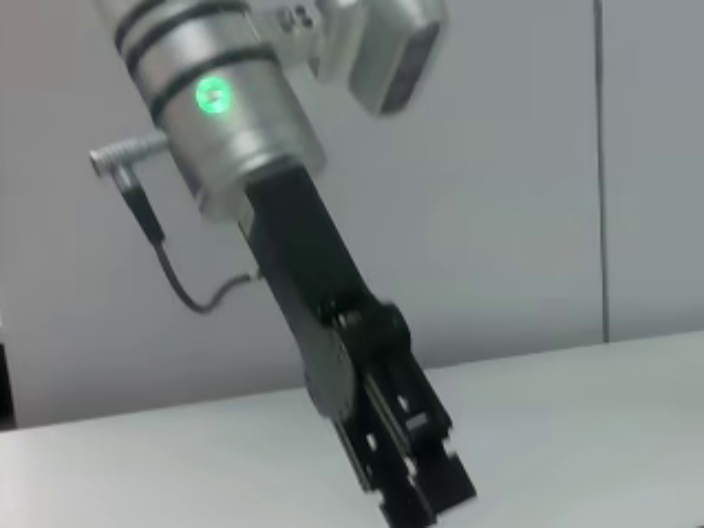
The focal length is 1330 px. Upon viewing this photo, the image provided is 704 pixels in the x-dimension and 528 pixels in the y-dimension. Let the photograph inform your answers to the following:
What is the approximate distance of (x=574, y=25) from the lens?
2.856 ft

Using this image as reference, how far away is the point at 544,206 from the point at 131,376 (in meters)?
0.300

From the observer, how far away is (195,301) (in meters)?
0.893

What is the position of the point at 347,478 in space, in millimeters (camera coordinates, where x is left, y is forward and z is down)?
(2, 743, 119)

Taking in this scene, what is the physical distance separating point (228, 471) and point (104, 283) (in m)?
0.181

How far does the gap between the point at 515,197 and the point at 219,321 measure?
0.707 feet

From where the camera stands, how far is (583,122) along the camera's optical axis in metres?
0.891

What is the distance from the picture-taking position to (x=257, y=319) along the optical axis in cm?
90.1

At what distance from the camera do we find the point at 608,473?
0.714 meters

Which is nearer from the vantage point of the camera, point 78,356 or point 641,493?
point 641,493

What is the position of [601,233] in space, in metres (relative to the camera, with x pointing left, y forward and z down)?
(-0.172, 0.915, -0.021)

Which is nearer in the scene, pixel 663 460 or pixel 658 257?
pixel 663 460

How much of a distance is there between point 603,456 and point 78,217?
36.6cm

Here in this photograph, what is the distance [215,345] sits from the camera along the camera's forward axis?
2.962 feet

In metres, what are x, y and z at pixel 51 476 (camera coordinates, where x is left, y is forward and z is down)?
(0.172, 0.784, 0.122)

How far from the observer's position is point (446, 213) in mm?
897

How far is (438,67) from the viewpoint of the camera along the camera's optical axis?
86.6 cm

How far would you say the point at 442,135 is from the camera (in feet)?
2.889

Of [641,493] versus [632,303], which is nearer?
[641,493]

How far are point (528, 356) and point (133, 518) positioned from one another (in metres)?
0.306

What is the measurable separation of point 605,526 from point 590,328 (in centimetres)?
29.0
